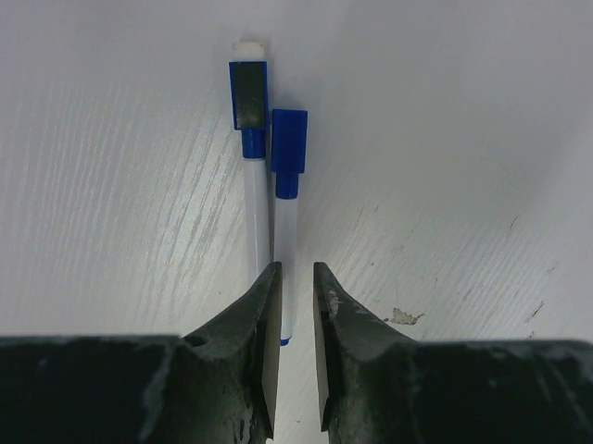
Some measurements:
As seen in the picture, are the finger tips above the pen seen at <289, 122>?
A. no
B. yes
A.
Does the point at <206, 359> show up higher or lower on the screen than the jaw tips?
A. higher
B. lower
B.
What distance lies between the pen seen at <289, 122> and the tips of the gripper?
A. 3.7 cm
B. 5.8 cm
B.
